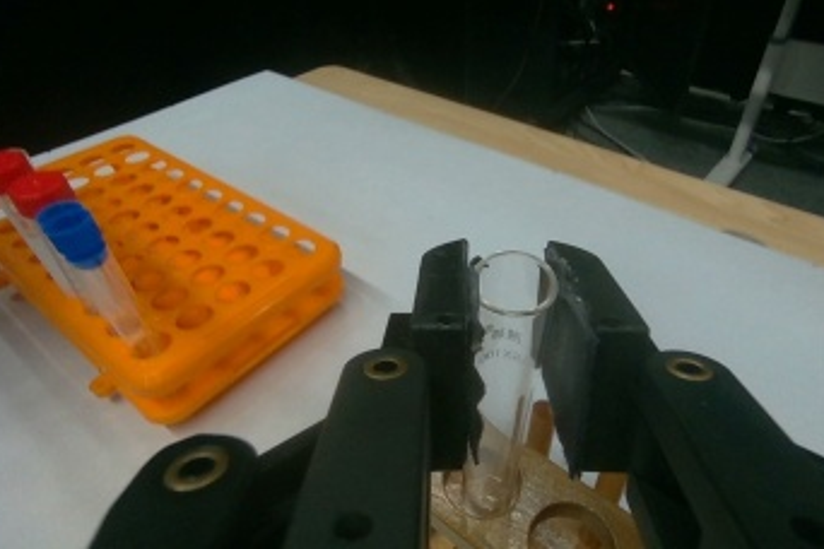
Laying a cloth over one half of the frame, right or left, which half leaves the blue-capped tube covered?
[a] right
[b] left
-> b
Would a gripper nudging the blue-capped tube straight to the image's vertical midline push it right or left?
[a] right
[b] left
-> a
